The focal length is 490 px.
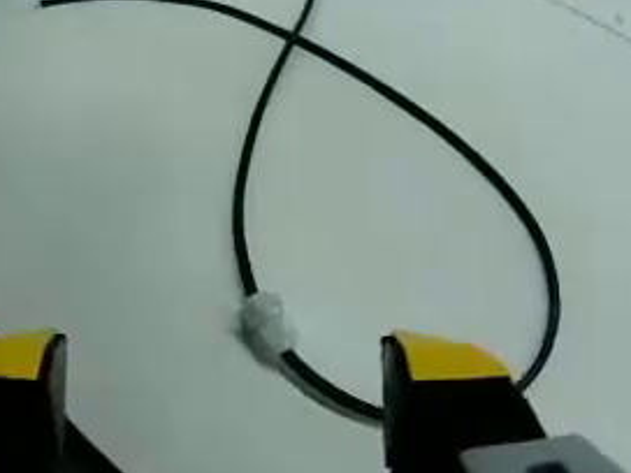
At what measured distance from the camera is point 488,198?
0.998ft

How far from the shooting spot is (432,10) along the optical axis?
0.418 meters

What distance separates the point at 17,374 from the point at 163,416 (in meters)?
0.143

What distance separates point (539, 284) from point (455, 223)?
0.216ft

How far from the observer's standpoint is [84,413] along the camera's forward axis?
20.9cm

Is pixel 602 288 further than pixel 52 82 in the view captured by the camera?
No

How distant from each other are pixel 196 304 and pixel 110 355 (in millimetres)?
52

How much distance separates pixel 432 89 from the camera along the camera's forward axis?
13.98 inches

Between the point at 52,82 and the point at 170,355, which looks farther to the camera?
the point at 52,82

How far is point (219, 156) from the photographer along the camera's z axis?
0.302m

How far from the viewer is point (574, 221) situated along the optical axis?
0.300 meters

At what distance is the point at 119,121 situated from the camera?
1.015 ft

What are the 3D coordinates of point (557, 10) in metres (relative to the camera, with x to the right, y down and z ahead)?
(0.278, -0.225, 0.448)

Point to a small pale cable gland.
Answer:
[265,321]

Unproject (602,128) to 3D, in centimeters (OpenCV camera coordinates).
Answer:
(24.3, -7.3, 35.1)

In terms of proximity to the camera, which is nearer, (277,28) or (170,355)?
(170,355)

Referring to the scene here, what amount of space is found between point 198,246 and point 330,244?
74 mm

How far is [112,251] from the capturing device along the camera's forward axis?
258mm
